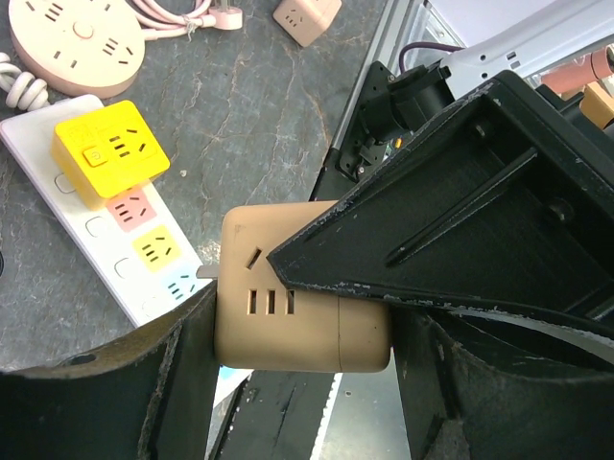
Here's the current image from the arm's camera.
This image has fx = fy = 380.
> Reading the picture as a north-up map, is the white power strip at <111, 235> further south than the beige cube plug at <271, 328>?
No.
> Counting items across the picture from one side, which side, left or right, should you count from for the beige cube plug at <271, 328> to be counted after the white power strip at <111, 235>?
Left.
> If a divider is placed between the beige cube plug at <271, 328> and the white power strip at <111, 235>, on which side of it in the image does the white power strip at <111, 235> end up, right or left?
Left.
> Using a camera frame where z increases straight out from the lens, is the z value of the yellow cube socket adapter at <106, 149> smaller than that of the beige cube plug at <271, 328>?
No.
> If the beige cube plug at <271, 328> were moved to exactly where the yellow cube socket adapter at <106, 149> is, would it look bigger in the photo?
No.
